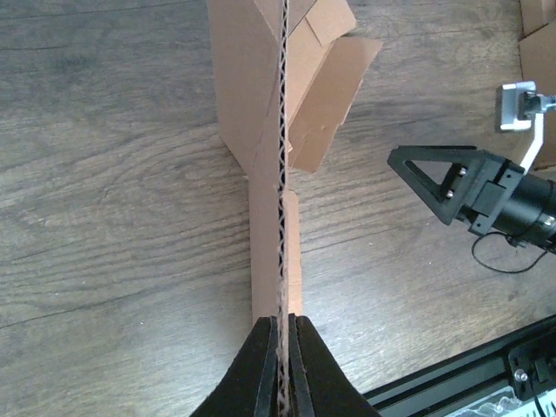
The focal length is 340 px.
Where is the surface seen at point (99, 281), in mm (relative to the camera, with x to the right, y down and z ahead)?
(-179, 68, 332)

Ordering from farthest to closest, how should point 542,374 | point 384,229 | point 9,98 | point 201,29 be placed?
point 542,374 → point 384,229 → point 201,29 → point 9,98

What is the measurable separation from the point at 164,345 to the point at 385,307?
0.25m

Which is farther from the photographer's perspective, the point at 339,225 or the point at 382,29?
the point at 382,29

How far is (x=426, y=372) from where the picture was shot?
16.42 inches

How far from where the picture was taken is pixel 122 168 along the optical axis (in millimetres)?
343

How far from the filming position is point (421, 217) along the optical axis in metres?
0.43

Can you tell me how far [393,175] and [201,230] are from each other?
0.24m

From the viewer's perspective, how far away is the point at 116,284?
1.100 feet

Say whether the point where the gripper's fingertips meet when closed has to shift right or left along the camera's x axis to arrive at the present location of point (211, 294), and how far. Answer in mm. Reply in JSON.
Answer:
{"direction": "left", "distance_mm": 74}

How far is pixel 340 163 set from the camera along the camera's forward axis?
15.84 inches

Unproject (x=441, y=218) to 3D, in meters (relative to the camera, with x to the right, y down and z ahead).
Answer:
(0.141, 0.006, 0.299)

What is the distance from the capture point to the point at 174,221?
35.2 cm

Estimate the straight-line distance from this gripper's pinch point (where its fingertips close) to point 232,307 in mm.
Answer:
280

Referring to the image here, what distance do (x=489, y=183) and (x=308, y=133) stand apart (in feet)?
0.58

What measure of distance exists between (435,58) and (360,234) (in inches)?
10.16

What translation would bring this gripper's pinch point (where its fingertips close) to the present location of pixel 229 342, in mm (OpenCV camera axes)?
(-55, 104, 264)

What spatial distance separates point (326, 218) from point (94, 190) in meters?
0.25

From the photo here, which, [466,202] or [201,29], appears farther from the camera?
[201,29]

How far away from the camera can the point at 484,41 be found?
1.530 ft

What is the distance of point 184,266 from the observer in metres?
0.35

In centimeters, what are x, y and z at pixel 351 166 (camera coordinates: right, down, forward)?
(8.3, -5.4, 40.6)

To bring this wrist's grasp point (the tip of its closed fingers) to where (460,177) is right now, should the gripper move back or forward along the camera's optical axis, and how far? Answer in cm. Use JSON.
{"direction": "forward", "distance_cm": 19.1}

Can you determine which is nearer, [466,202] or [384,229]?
[466,202]

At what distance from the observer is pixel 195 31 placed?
36.9 cm

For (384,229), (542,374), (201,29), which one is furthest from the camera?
(542,374)

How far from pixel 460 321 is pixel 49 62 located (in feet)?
1.80
